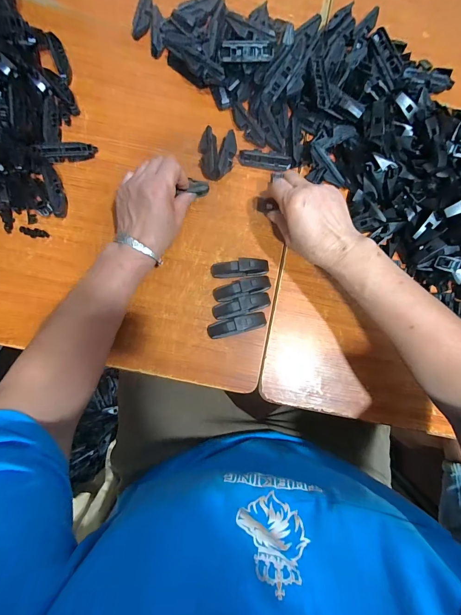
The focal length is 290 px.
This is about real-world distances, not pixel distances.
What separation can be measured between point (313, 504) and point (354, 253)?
0.245 metres

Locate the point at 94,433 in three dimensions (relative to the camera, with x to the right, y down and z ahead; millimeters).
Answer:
(-392, 366, 871)

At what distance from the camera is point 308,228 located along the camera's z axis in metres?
0.319

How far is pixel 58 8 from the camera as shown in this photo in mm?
471

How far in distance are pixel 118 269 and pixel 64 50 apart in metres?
0.376

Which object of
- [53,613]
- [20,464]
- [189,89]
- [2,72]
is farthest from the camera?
[189,89]

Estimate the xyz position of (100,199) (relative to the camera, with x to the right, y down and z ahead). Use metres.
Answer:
(-0.180, -0.151, 0.423)

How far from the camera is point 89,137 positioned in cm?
43.7

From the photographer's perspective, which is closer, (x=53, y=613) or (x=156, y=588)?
(x=53, y=613)

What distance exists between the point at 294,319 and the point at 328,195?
0.526 ft

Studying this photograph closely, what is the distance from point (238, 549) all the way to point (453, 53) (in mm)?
758

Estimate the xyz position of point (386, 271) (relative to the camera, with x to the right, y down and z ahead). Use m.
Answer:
(0.163, -0.037, 0.299)

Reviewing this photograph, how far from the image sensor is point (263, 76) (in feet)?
1.385

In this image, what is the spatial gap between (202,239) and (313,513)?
0.337 meters

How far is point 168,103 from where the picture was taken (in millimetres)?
454

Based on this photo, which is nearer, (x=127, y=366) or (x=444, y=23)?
(x=127, y=366)

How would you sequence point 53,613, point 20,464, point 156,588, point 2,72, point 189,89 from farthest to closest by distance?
point 189,89, point 2,72, point 20,464, point 156,588, point 53,613

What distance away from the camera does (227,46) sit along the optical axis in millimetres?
406

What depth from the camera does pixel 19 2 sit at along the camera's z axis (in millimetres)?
463

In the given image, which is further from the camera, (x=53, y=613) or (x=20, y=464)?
(x=20, y=464)

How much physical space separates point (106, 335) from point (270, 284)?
0.213 metres

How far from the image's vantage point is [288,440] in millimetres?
417

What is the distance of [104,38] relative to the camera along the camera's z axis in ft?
1.531
